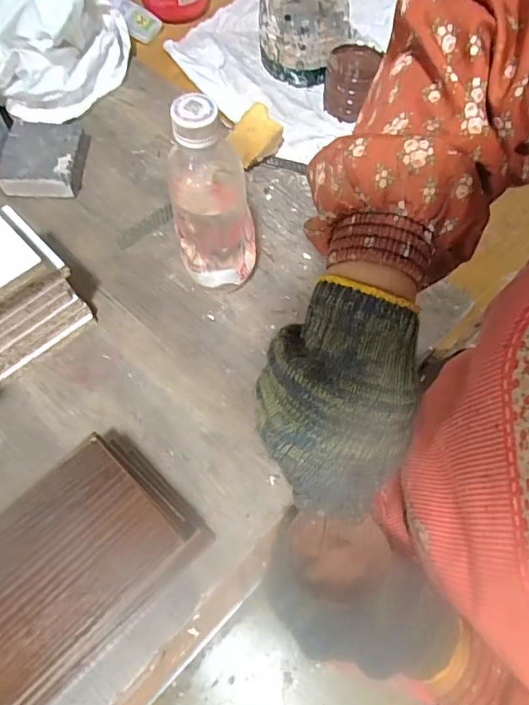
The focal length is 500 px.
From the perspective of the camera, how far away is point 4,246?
1.206 ft

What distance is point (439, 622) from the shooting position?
0.930 ft

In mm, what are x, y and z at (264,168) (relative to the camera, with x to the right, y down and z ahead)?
(2, -187, 518)

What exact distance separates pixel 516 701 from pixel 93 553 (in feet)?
0.820

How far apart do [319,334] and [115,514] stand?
0.177m

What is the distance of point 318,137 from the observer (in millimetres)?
533

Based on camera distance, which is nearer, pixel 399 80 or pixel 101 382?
pixel 399 80

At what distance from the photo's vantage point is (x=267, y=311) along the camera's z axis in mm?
447

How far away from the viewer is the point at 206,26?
636 mm

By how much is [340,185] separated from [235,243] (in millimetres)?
176

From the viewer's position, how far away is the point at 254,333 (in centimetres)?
43.6

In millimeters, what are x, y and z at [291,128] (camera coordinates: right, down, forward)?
(31, -242, 551)

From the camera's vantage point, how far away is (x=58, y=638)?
0.923 ft

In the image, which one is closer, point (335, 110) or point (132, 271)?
point (132, 271)

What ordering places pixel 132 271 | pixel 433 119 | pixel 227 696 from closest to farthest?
pixel 433 119 < pixel 132 271 < pixel 227 696

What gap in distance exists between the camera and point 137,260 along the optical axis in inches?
18.62

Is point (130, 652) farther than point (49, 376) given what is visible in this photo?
No

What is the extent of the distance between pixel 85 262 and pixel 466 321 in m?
0.351

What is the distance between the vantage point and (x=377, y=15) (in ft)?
2.106

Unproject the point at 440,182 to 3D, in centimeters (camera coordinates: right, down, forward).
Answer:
(8.2, -7.8, 22.9)

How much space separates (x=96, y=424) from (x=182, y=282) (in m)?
0.145

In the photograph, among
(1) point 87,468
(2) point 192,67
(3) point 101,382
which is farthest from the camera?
(2) point 192,67

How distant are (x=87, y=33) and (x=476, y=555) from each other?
0.661 m
